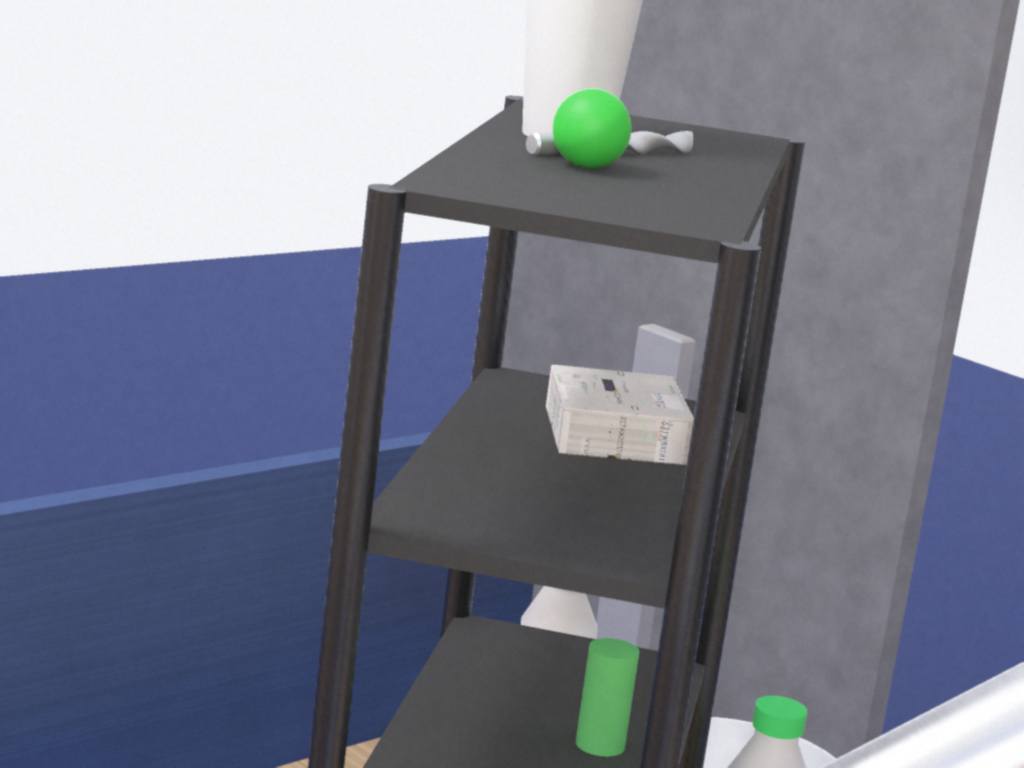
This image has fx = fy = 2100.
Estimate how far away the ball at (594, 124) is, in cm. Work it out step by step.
True span ≈ 3.9 cm
Edge pixels: (563, 156), (619, 100)
Apparent span = √((619 − 563)² + (156 − 100)²) = 79 px
Depth = focal length × true span ÷ apparent span = 2100 × 3.9 ÷ 79 = 103.7 cm
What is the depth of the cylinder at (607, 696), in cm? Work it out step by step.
True span ≈ 6.5 cm
Edge pixels: (599, 755), (615, 639)
Apparent span = √((615 − 599)² + (755 − 639)²) = 117 px
Depth = focal length × true span ÷ apparent span = 2100 × 6.5 ÷ 117 = 116.7 cm
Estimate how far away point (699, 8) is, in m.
3.275
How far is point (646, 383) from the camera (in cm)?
120.5
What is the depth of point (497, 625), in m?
1.333
